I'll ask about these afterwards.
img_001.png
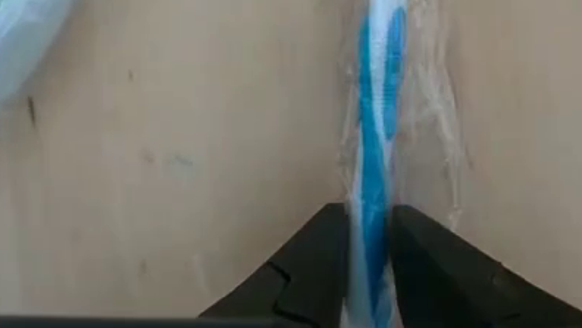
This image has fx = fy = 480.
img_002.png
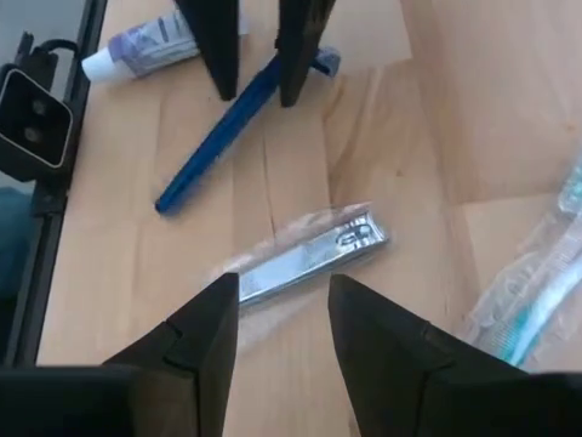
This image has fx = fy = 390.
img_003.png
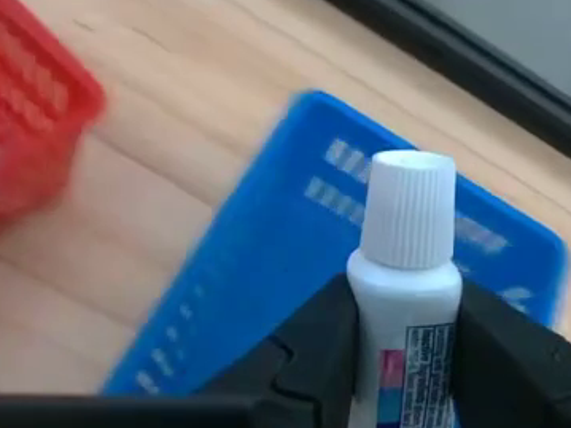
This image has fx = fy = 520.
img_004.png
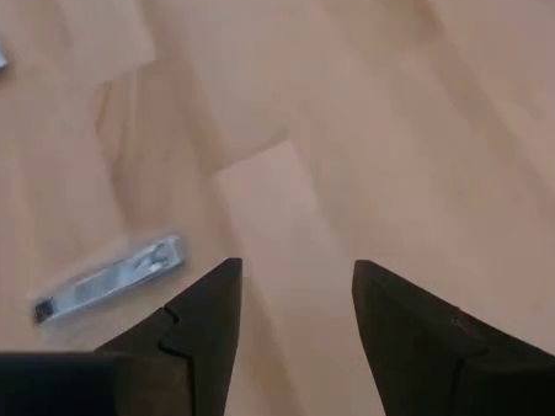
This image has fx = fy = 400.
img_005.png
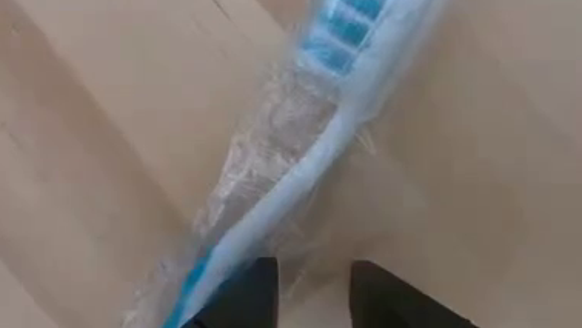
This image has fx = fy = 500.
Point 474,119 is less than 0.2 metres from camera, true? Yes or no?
Yes.
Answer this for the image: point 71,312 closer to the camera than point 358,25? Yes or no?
No.
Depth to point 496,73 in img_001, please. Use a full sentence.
The z-distance from the camera to point 496,73 in img_001 is 0.102 metres.
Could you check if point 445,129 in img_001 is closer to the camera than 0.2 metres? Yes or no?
Yes.
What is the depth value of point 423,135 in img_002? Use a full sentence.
Seen from the camera, point 423,135 in img_002 lies at a depth of 0.179 metres.
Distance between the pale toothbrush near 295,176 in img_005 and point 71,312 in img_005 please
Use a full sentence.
The direct distance between the pale toothbrush near 295,176 in img_005 and point 71,312 in img_005 works out to 0.070 metres.
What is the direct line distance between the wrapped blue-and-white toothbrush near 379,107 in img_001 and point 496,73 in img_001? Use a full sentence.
The actual distance between the wrapped blue-and-white toothbrush near 379,107 in img_001 and point 496,73 in img_001 is close to 0.033 metres.
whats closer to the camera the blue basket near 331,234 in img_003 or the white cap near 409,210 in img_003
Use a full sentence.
Comparing the blue basket near 331,234 in img_003 and the white cap near 409,210 in img_003, the smaller distance from the camera belongs to the white cap.
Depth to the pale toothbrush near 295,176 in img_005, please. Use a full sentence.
The estimated depth of the pale toothbrush near 295,176 in img_005 from the camera is 0.103 metres.
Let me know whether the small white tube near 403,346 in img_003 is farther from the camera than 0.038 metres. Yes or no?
Yes.
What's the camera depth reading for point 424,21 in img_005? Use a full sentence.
The range from the camera to point 424,21 in img_005 is 0.100 metres.
